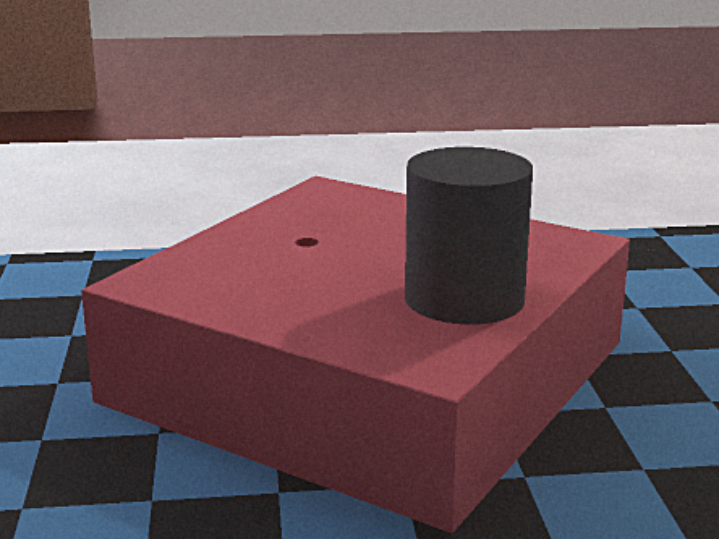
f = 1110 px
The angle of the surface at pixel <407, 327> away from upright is 90 degrees.
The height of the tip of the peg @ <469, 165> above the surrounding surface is 0.056 m.
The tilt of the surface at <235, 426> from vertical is 0 degrees.
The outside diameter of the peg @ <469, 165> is 0.048 m.
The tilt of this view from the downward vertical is 67 degrees.
